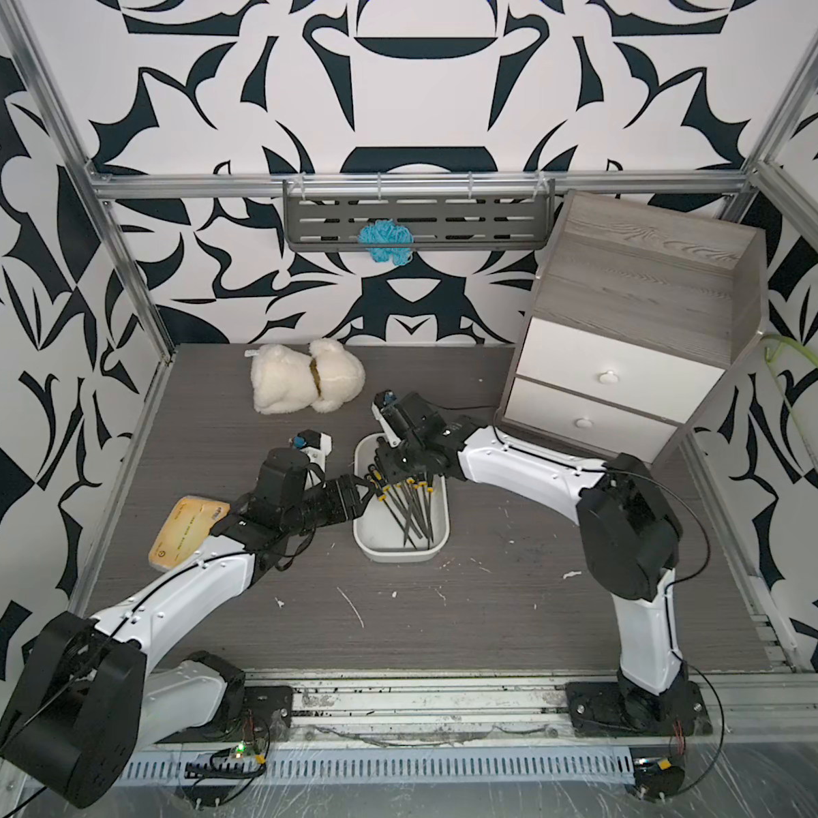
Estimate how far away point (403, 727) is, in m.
0.74
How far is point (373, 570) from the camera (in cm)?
88.7
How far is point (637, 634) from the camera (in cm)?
59.8
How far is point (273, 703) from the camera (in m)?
0.76
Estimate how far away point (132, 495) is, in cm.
98.3
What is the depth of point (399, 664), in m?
0.80
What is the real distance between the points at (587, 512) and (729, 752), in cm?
52.0
